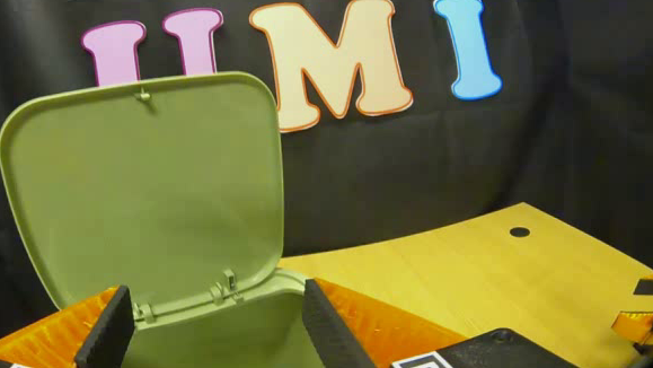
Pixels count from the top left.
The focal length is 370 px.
- Is the separation between the spot at pixel (16, 241) and the camera under 10 in?
A) No
B) Yes
- A) No
- Which is at less depth: the worktop @ (483, 272) or the spot at pixel (475, 210)?
A) the spot at pixel (475, 210)
B) the worktop @ (483, 272)
- B) the worktop @ (483, 272)
- Tell me how far into the scene the lid @ (144, 187) sits, measured from the camera.
A) 15.5 in
B) 7.6 in
C) 65.5 in
D) 31.9 in
- B) 7.6 in
- How far off is the spot at pixel (453, 220) from whoever took this picture?
A) 36.1 in
B) 60.7 in
- A) 36.1 in
- How far into the scene is the spot at pixel (391, 260), counting from the camera?
A) 20.7 in
B) 30.1 in
C) 9.8 in
D) 14.2 in
- B) 30.1 in
- Need the farther of the spot at pixel (284, 22) and the spot at pixel (358, 233) from the camera.
A) the spot at pixel (284, 22)
B) the spot at pixel (358, 233)
- B) the spot at pixel (358, 233)
- What depth does the camera see the spot at pixel (509, 75) at?
A) 5.7 in
B) 32.0 in
C) 10.2 in
D) 18.0 in
- B) 32.0 in
